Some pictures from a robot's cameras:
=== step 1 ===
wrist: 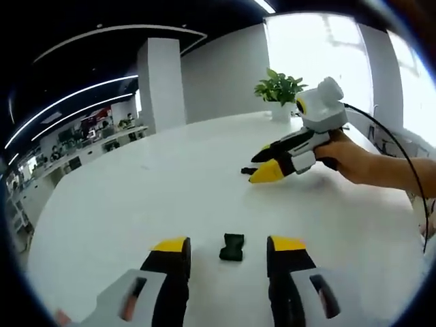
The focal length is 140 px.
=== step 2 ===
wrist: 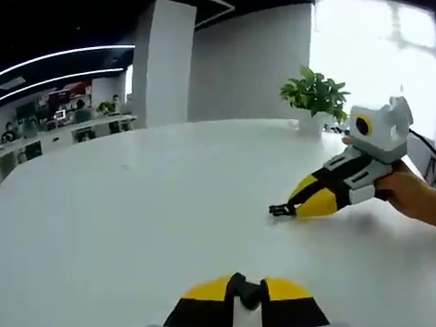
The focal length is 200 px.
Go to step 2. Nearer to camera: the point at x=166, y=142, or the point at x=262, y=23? The point at x=166, y=142 is closer.
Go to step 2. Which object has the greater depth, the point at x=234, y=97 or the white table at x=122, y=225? The more distant is the point at x=234, y=97.
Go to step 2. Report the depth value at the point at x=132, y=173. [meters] Close to 0.37 m.
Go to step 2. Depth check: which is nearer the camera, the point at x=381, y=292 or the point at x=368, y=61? The point at x=381, y=292, it seems.
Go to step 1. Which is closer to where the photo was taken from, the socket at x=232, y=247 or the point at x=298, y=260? It looks like the point at x=298, y=260 is nearer.
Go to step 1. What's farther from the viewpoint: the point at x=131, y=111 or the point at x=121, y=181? The point at x=131, y=111 lies farther out.
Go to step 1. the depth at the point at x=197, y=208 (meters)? 0.19 m, roughly.
